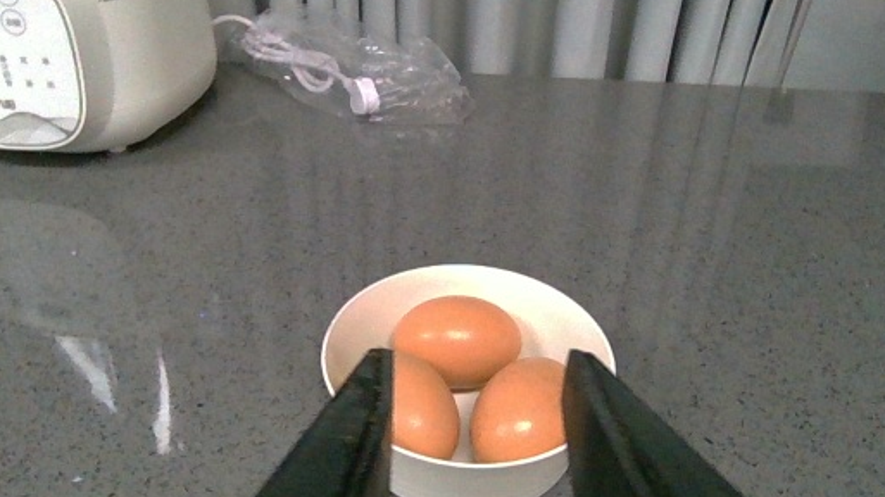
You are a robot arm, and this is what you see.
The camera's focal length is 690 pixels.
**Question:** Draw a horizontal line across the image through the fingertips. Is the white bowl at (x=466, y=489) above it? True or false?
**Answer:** False

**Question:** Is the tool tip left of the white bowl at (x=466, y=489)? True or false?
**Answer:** True

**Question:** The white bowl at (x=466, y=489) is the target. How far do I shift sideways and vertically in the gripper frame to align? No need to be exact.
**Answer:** Right: 1 cm and down: 14 cm

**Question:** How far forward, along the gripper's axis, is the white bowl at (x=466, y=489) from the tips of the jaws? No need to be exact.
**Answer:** Approximately 9 cm

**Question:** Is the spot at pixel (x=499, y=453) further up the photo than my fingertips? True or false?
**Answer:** False

